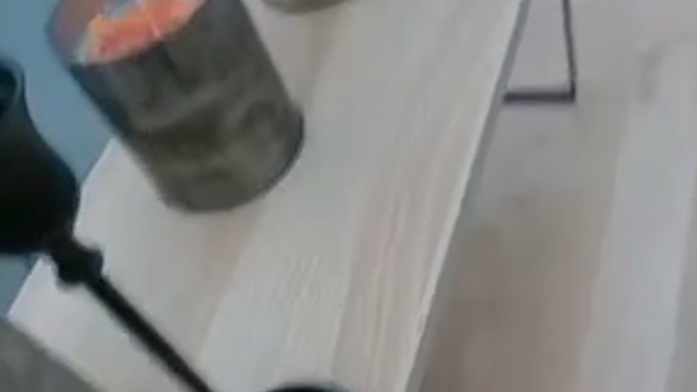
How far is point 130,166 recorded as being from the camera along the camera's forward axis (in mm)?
397

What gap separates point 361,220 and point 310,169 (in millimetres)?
43

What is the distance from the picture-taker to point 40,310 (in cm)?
35.2

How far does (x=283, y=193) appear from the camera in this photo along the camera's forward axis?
353mm

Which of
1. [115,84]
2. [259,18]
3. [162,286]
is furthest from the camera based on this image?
[259,18]

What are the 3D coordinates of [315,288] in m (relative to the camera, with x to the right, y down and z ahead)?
(-0.013, 0.037, 0.313)

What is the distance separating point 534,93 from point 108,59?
1.103ft

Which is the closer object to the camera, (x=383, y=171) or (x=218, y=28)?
(x=218, y=28)

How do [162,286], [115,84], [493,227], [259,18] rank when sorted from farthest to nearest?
[493,227] → [259,18] → [162,286] → [115,84]

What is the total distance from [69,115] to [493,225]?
6.692 ft

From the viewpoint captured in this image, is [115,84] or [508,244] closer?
[115,84]

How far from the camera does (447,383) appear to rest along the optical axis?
1.408 feet

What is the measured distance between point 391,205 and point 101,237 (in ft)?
0.456

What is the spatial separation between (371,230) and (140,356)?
107 mm

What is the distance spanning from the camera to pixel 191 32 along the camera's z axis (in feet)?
0.982

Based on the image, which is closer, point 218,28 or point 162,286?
point 218,28

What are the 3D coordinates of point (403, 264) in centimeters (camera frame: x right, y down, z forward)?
(2.2, 2.7, 30.7)

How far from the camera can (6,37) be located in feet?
8.901

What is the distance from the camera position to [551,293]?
0.446 metres

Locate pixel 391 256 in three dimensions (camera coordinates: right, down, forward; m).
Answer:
(0.017, 0.025, 0.311)

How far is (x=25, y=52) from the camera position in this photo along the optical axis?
261.5cm

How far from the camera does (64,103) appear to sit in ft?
7.776

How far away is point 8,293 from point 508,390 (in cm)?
172.8
